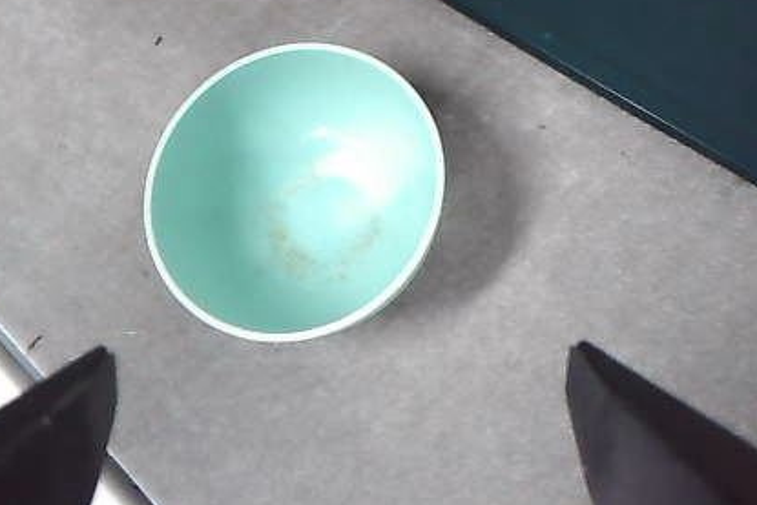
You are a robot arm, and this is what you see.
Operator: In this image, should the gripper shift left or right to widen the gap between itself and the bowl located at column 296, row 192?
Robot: right
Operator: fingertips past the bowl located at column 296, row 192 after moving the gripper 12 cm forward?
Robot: no
